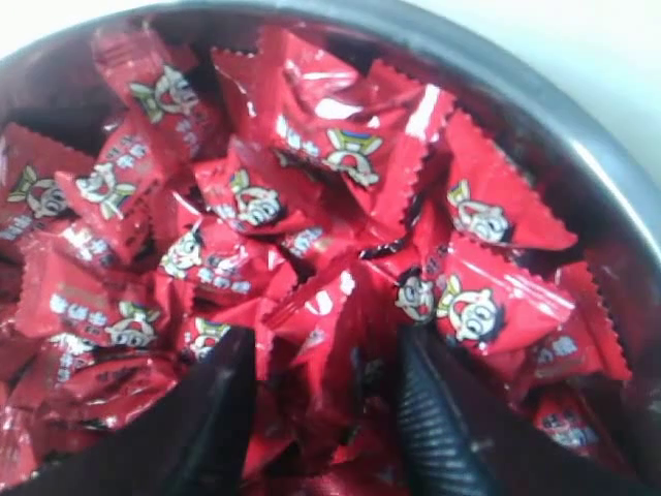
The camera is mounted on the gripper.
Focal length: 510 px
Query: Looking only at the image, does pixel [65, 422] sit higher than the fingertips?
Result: No
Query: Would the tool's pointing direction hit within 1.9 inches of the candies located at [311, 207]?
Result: Yes
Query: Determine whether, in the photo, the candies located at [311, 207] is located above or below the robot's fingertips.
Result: Above
